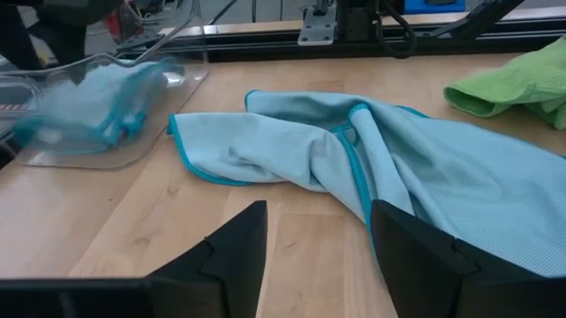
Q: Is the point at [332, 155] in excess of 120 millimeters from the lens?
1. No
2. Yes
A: 2. Yes
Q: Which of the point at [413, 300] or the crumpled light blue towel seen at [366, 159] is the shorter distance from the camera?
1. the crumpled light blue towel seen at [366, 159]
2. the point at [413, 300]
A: 2. the point at [413, 300]
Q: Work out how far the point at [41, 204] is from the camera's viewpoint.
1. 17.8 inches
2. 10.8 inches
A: 2. 10.8 inches
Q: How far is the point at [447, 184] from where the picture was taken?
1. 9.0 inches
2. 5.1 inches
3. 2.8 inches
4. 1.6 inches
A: 1. 9.0 inches
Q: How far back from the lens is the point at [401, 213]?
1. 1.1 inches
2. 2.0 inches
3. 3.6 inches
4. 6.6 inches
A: 3. 3.6 inches
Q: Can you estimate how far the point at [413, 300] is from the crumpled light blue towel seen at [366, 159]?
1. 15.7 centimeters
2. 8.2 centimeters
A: 1. 15.7 centimeters
